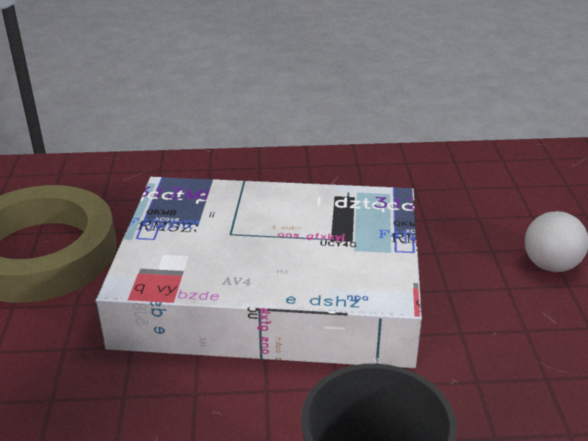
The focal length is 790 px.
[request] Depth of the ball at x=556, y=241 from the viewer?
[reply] ~538mm
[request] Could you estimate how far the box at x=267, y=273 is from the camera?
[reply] ~498mm
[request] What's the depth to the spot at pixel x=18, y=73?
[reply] ~1787mm
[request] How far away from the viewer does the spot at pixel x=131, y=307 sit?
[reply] ~480mm
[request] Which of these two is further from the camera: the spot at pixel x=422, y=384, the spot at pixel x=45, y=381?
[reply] the spot at pixel x=45, y=381
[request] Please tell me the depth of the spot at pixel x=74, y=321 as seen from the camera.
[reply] ~525mm
